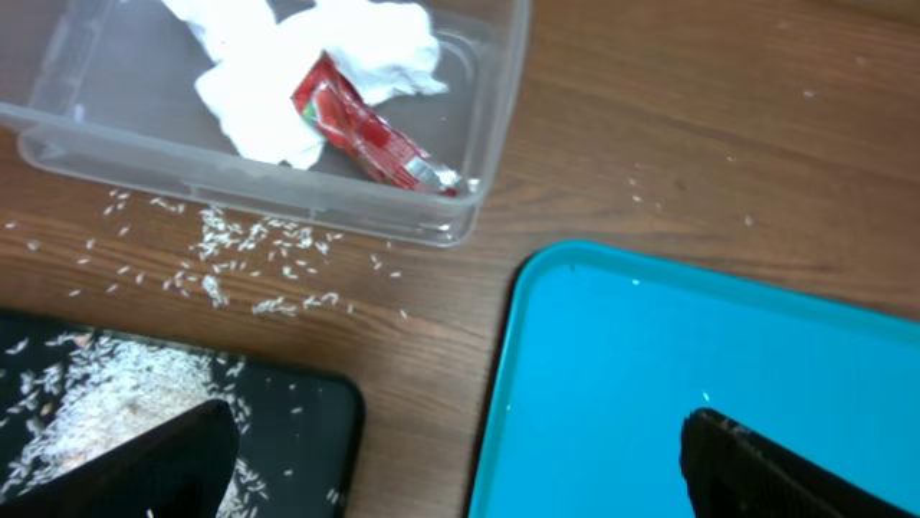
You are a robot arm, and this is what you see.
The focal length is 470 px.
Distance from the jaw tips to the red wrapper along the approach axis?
0.246 m
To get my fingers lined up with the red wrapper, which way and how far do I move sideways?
left by 0.048 m
